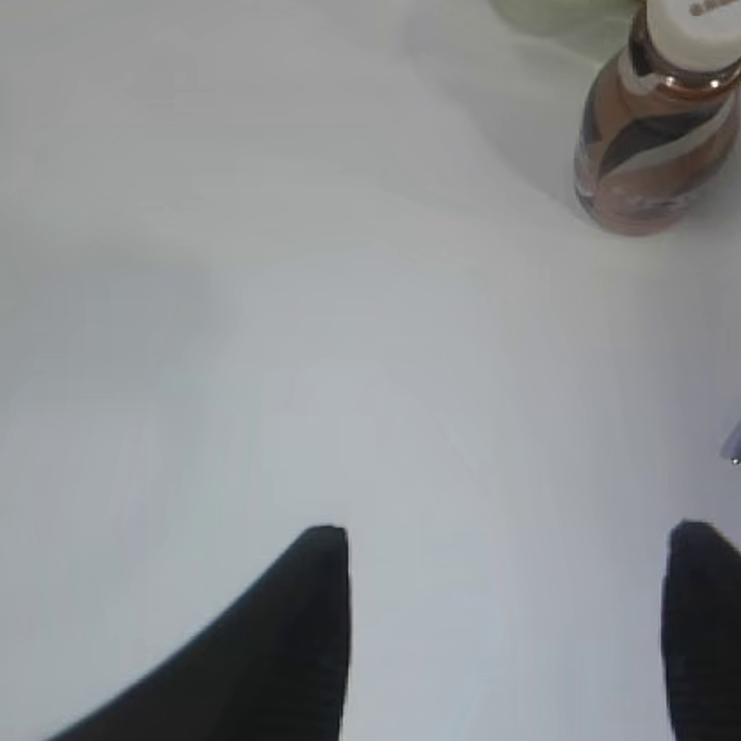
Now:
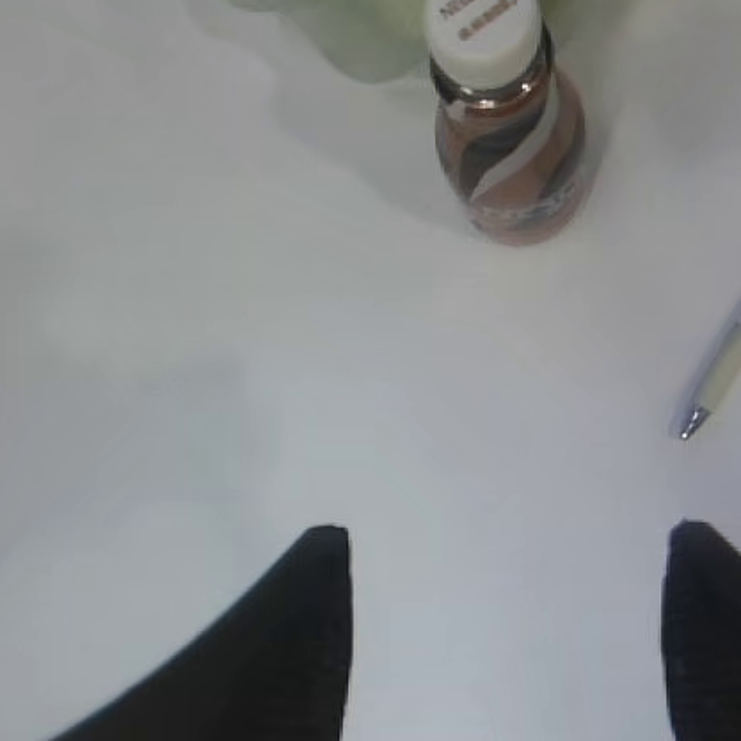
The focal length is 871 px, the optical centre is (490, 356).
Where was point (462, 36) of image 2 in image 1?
[693, 11]
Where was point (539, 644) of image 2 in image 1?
[545, 625]
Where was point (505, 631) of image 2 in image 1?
[515, 606]
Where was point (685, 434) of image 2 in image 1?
[736, 459]
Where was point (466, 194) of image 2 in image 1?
[603, 169]
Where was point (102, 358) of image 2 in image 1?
[175, 239]
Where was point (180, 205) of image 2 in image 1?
[290, 108]
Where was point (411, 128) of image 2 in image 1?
[539, 93]
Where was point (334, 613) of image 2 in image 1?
on the gripper
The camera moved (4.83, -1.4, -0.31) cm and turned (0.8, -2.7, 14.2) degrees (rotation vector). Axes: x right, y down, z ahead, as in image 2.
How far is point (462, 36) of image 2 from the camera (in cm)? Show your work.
In image 1: (693, 11)
Lens distortion: small
With the camera's turn undone = (693, 11) rotated by (-0.8, 2.7, -14.2) degrees = (645, -23)
Parallax in x = 645 − 462 = 183 px
Pixels from centre = 645 − 490 = 155 px
Depth = (focal length × move right − pixels from centre × move ahead) / parallax = (871 × 4.83 − 155 × (-0.31)) / 183 = (4206.93 − (-48.05)) / 183 = 4254.98 / 183 = 23.3 cm
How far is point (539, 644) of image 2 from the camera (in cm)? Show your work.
In image 1: (545, 625)
Lens distortion: small
With the camera's turn undone = (545, 625) rotated by (-0.8, 2.7, -14.2) degrees = (653, 613)
Parallax in x = 653 − 539 = 114 px
Pixels from centre = 653 − 490 = 163 px
Depth = (focal length × move right − pixels from centre × move ahead) / parallax = (871 × 4.83 − 163 × (-0.31)) / 114 = (4206.93 − (-50.53)) / 114 = 4257.46 / 114 = 37.3 cm
